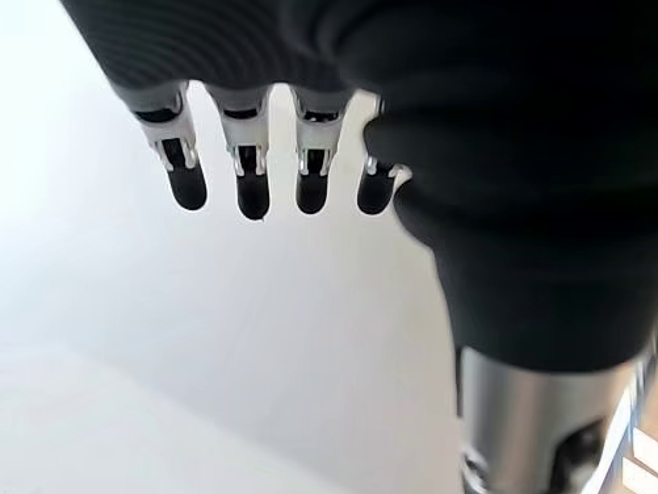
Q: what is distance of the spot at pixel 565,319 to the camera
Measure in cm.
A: Approx. 6.6 cm.
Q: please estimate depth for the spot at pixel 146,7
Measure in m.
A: Approx. 0.071 m.
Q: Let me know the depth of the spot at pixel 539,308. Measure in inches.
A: Approx. 2.6 in.
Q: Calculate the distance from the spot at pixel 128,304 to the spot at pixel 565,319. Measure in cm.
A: Approx. 65.1 cm.
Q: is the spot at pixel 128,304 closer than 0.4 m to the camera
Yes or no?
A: No.
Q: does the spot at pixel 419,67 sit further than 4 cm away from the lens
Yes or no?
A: Yes.
